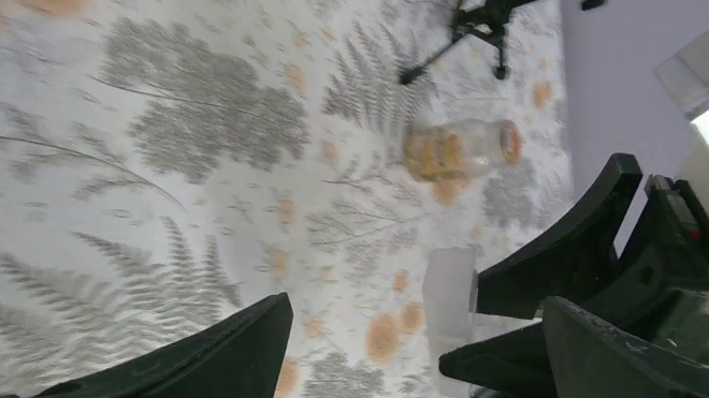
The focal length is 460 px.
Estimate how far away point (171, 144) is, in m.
0.259
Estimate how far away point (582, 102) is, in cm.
77.2
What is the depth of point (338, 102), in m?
0.360
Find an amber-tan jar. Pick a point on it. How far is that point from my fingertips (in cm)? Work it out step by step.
Where the fingertips would meet: at (414, 305), depth: about 14.9 cm
Amber-tan jar: at (460, 151), depth: about 39.1 cm
Ahead = object depth - fingertip depth = 39.1 - 14.9 = 24.2 cm
Right of the fingertips: about 3.5 cm
Down from the fingertips: about -10.0 cm
Total distance = sqrt(ahead^2 + right^2 + down^2) = sqrt(24.2^2 + 3.5^2 + (-10.0)^2) = 26.4 cm
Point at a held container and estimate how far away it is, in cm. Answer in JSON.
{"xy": [449, 307], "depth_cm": 21.7}
